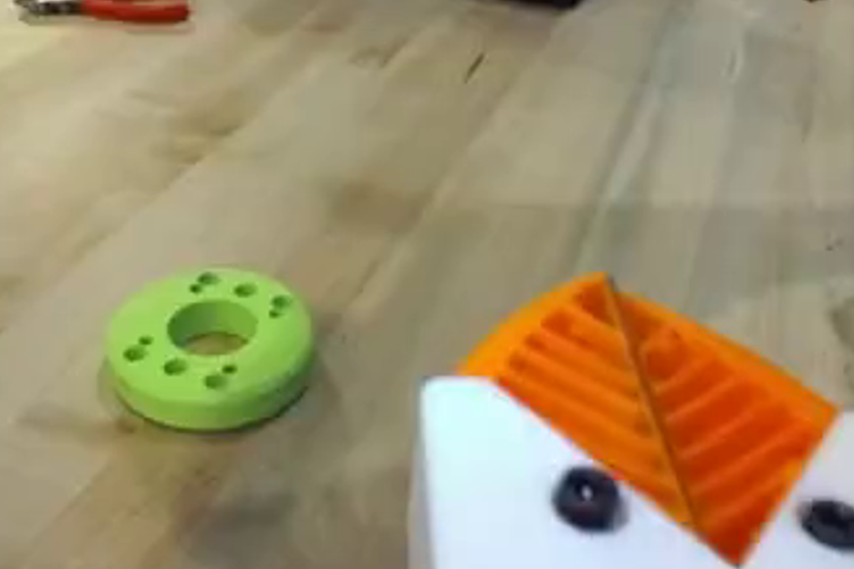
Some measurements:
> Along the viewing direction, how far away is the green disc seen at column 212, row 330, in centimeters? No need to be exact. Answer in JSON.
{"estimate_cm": 43}
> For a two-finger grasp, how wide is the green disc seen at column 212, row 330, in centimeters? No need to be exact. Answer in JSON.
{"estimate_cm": 9}
